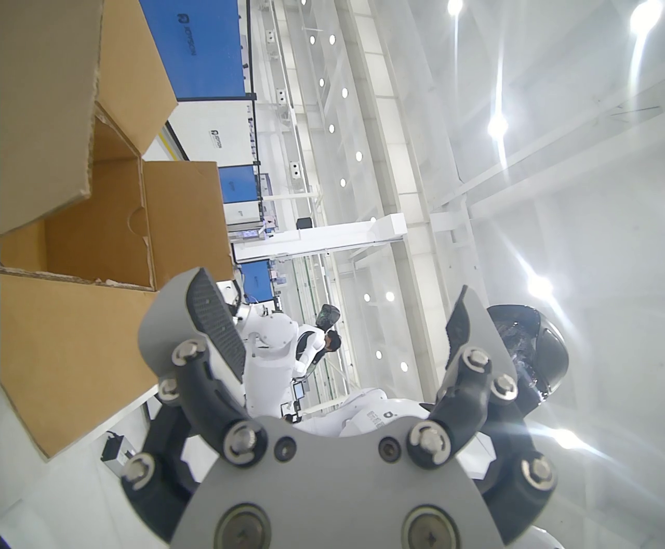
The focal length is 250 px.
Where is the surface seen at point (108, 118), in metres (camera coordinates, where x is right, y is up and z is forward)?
(-0.314, 0.211, 0.311)

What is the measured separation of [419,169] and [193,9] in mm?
4635

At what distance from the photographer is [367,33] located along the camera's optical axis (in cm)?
533.3

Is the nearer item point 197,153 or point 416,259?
point 197,153

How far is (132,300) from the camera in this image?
29.7 cm

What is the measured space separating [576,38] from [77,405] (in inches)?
205.38

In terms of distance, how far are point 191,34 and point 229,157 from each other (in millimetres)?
1775

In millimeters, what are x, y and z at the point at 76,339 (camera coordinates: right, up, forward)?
(-204, -51, 179)

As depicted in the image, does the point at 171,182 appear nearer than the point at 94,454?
Yes

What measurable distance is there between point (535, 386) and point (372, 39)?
743.4 centimetres

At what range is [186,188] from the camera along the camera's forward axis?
0.437 meters

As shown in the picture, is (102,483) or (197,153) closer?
(102,483)

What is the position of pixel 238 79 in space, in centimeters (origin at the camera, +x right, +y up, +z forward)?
(-102.9, 197.1, 241.5)

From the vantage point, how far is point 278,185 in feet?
21.190

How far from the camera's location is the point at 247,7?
1866 mm

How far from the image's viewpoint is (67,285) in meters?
0.201

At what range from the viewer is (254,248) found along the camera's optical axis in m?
6.616

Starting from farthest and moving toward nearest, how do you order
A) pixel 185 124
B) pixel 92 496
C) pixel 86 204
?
pixel 185 124 → pixel 92 496 → pixel 86 204

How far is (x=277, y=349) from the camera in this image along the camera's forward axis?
53.3 centimetres

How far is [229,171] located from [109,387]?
449.7cm

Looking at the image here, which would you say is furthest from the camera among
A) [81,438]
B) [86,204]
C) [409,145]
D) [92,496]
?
[409,145]

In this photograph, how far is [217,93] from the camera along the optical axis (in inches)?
100.04

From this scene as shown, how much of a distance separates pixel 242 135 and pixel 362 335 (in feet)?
18.898
